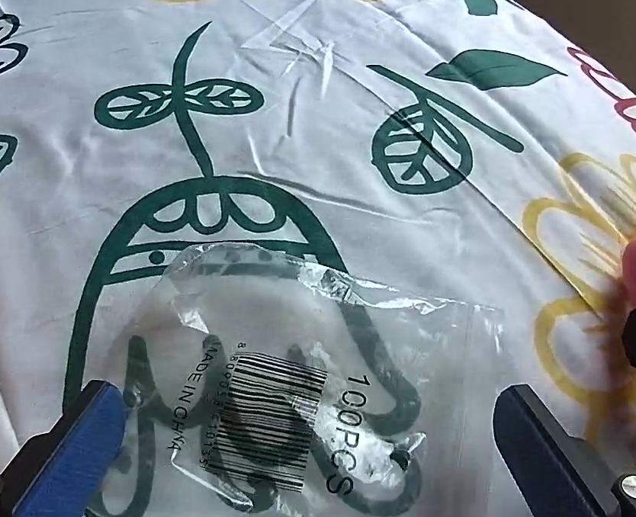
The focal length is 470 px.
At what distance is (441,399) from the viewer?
4.96 inches

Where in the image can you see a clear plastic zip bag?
[306, 413]

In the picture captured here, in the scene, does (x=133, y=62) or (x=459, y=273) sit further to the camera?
(x=133, y=62)

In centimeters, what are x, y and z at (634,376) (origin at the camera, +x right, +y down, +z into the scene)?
(11.4, 4.3, 13.8)

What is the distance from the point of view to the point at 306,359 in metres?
0.128

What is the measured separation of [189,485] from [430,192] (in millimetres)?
130

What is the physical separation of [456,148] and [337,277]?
8.6 cm

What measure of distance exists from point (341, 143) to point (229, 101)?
0.165 ft

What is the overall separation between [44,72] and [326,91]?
0.451 ft

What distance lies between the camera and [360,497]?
10.8 centimetres

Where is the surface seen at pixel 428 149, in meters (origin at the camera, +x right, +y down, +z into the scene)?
(0.046, -0.045, 0.186)

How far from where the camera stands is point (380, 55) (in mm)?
224

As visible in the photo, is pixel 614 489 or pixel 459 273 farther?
pixel 459 273

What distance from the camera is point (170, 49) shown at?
0.672 feet

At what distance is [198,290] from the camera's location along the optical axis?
0.135 m

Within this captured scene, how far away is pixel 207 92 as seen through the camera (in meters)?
0.188

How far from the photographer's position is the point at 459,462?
0.381 feet

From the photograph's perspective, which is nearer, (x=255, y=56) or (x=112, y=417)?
(x=112, y=417)
